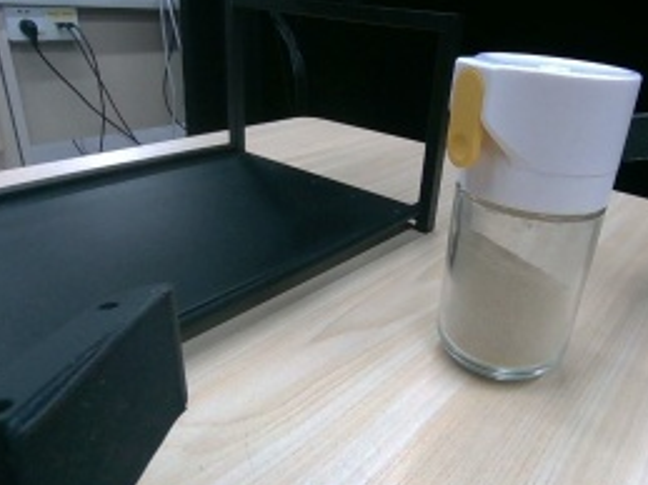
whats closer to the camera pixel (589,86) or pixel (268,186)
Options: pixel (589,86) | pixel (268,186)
pixel (589,86)
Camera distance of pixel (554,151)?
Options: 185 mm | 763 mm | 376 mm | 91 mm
185 mm
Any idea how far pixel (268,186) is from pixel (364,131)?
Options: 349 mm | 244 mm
244 mm
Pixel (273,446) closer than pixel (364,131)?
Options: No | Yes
Yes
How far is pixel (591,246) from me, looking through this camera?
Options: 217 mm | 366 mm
217 mm
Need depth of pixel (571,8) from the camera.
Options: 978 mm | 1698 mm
978 mm
